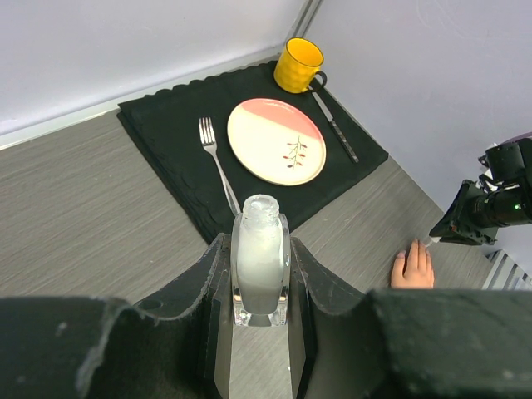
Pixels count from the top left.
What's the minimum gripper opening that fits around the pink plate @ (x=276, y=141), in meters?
0.204 meters
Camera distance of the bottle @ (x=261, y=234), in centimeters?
11.2 centimeters
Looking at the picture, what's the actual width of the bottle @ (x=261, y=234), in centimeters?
2.0 centimeters
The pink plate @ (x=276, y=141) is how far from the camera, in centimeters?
64.5 centimeters
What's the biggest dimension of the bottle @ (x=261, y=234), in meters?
0.048 meters
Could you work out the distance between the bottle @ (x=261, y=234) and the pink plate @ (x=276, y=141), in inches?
21.6 inches
